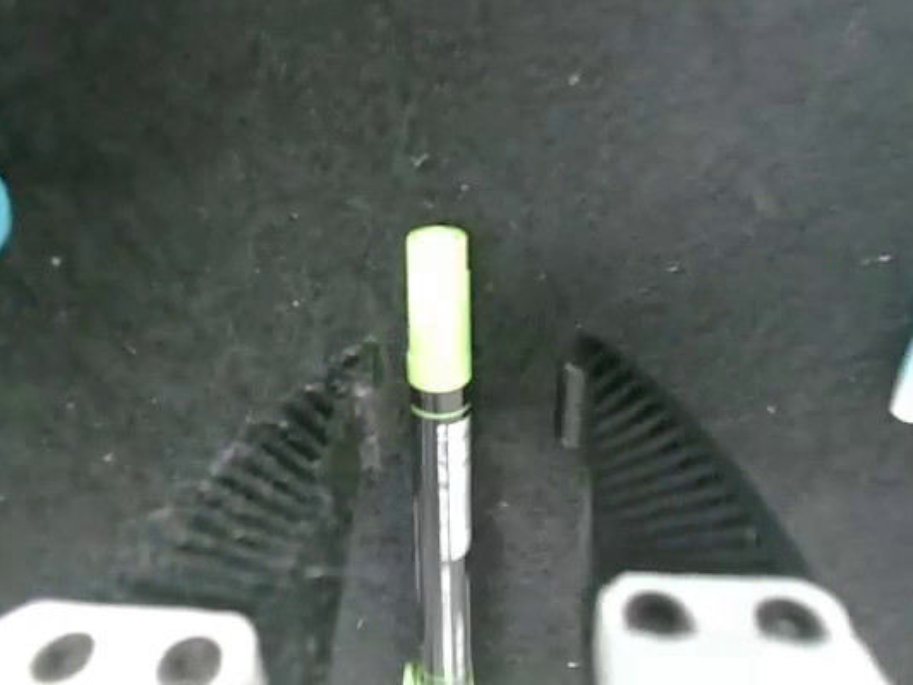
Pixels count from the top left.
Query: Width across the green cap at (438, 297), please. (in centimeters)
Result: About 1.0 centimeters.
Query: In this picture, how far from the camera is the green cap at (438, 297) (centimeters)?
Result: About 12.3 centimeters.
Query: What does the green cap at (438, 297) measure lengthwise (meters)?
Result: About 0.027 meters.
